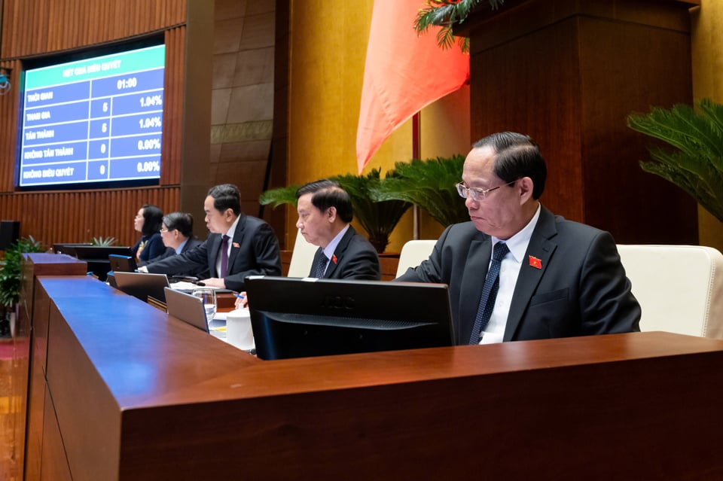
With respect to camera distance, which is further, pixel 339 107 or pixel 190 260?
pixel 339 107

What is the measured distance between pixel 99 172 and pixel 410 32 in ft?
16.4

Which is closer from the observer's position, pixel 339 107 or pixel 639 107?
pixel 639 107

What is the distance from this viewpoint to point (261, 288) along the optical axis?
1102 millimetres

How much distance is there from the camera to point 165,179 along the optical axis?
23.2 ft

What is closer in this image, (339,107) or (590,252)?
(590,252)

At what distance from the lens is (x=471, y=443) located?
649 mm

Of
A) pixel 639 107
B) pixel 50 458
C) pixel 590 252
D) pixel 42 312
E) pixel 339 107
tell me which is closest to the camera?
pixel 50 458

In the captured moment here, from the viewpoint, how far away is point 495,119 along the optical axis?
9.78 feet

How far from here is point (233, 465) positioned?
1.77ft

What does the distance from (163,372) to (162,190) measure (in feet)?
22.4

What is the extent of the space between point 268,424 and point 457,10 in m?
2.53

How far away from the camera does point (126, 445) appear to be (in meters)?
0.50

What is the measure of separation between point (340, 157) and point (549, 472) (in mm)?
5075

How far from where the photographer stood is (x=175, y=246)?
200 inches

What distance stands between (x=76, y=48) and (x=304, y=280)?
7.76 m

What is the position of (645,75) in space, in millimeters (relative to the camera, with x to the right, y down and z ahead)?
(1211, -703, 2645)

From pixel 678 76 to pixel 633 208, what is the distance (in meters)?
0.66

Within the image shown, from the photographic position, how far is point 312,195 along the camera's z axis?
2793 mm

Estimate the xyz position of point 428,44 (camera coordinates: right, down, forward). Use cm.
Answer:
(42, -122, 387)

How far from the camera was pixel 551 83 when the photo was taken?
2.66 meters

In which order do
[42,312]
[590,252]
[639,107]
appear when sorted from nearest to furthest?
1. [590,252]
2. [42,312]
3. [639,107]

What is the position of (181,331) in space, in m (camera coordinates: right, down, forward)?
(-0.26, 0.13, 0.91)
